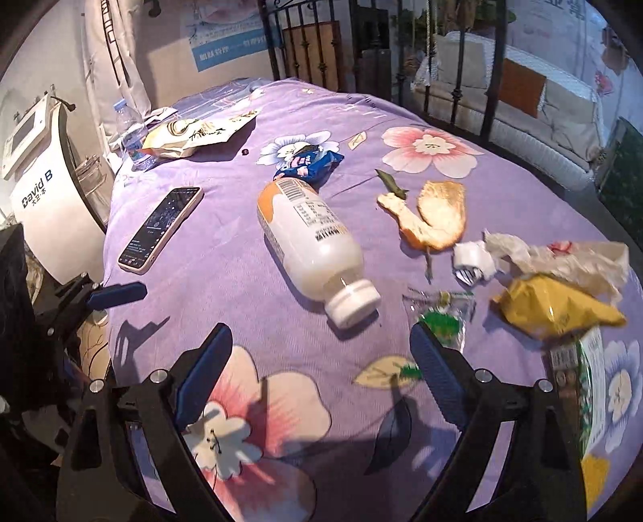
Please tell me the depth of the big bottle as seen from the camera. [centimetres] 17.8cm
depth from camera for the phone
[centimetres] 29.4cm
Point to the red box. red box not found
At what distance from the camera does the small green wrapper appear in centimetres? 18.9cm
